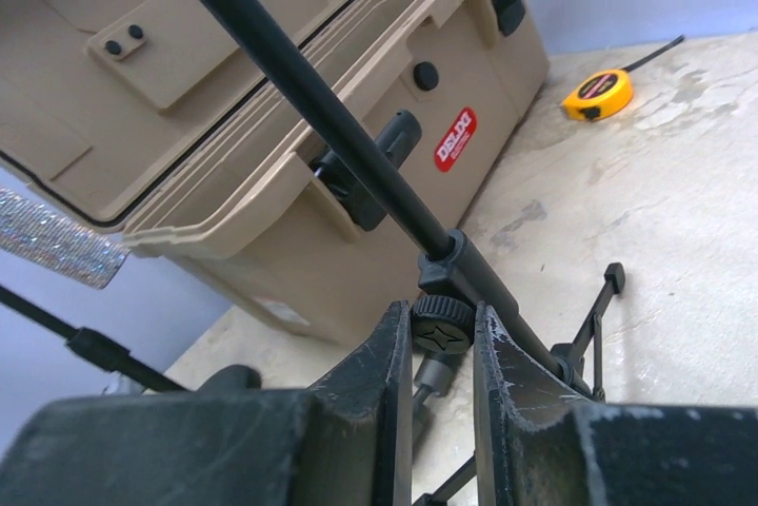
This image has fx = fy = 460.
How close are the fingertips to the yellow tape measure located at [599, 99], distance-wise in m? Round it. 0.36 meters
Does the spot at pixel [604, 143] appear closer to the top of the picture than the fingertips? yes
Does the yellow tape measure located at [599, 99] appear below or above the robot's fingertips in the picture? above
